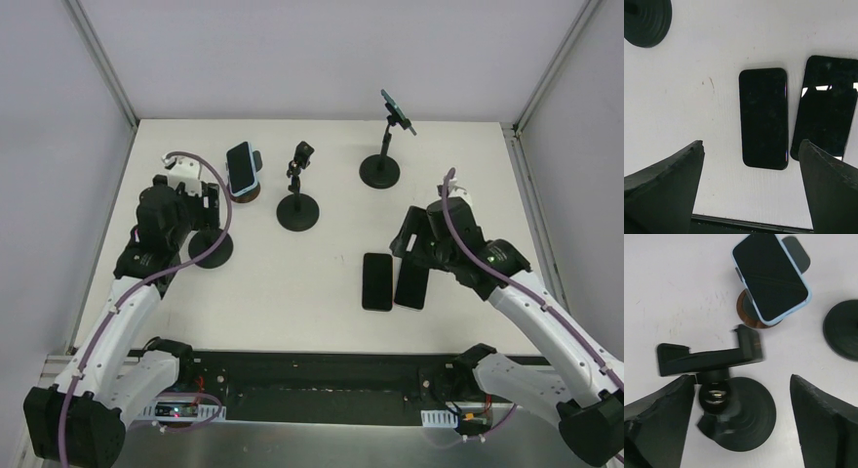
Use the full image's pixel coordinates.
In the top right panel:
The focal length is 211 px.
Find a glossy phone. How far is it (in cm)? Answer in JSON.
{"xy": [828, 112], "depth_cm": 27.4}
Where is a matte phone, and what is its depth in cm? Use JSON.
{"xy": [764, 117], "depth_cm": 30.5}
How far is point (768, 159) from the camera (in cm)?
31.3
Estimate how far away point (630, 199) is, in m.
0.062
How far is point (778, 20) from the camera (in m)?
0.283
